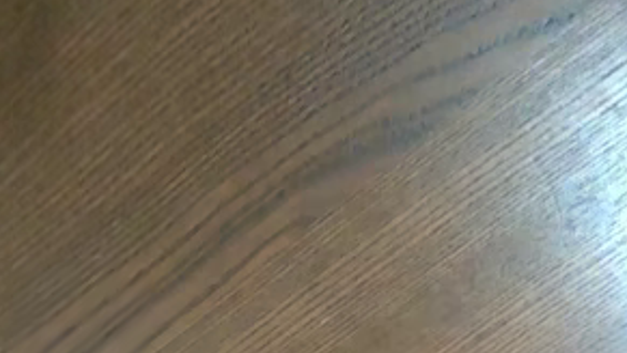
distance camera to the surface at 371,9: 7.9 in
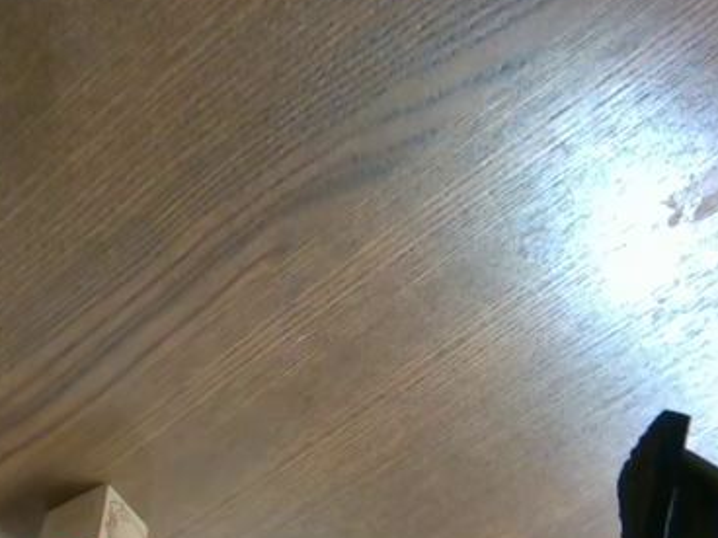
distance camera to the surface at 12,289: 7.8 in
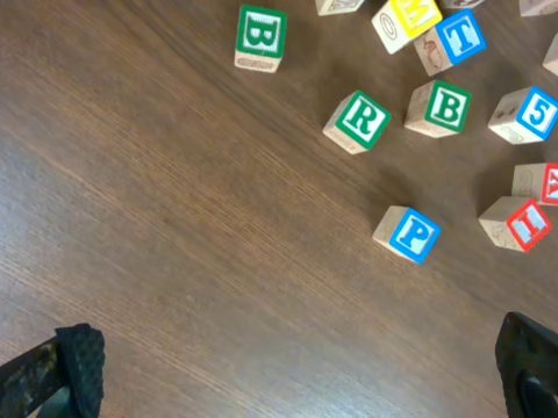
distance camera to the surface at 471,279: 11.9 in
